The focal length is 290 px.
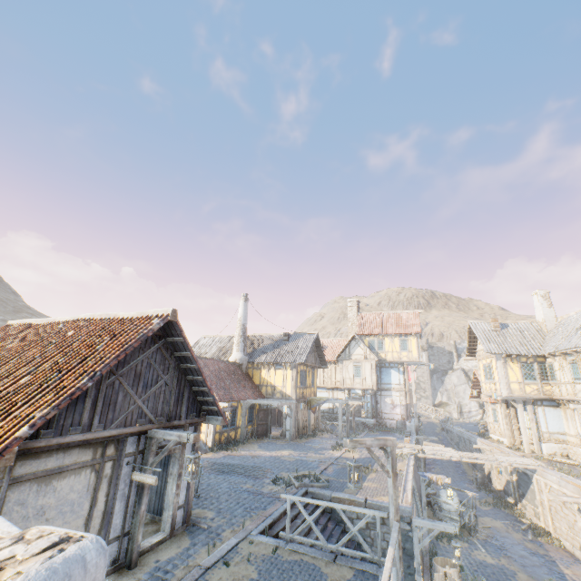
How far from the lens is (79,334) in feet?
25.8

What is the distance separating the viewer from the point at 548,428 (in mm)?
20688

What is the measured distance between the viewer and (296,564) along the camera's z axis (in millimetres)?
7246

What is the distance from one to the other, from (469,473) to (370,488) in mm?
20756

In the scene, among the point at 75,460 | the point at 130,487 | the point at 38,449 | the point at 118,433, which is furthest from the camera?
the point at 130,487

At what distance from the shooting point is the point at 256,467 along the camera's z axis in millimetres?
15273

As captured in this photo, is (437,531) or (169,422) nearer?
(169,422)

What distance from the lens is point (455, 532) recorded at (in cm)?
1017

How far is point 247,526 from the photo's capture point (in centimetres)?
886

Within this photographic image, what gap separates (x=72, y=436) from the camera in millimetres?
5836

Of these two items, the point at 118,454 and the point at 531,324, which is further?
the point at 531,324

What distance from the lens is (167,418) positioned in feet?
26.6

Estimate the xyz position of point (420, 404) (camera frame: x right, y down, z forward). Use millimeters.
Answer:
(26374, 23066, 58812)

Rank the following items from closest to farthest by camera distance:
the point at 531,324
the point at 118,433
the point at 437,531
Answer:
the point at 118,433
the point at 437,531
the point at 531,324

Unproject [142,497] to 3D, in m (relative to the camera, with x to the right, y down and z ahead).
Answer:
(-3.65, 5.10, 7.18)

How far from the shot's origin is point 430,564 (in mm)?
12906

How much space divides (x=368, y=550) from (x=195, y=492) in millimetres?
6784

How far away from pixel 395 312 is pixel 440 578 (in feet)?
86.9

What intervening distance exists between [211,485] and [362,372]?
74.7ft

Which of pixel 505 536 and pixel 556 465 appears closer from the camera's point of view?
pixel 505 536

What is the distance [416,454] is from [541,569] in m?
7.08

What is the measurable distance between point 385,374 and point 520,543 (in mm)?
17315

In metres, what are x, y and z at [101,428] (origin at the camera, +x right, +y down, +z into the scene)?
(-4.16, 3.02, 6.38)
